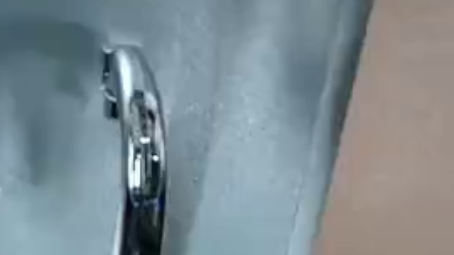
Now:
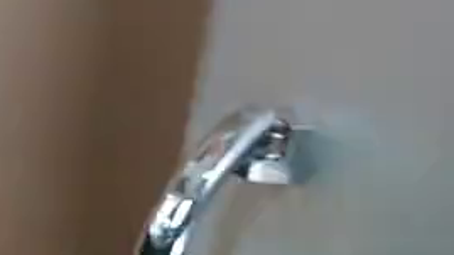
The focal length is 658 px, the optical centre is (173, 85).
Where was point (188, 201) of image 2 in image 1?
moved
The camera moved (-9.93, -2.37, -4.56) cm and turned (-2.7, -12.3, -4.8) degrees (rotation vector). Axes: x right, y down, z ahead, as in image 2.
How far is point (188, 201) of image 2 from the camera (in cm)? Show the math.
Same point in image 1: it moved, so can't triangulate
Depth ≈ 14.4 cm
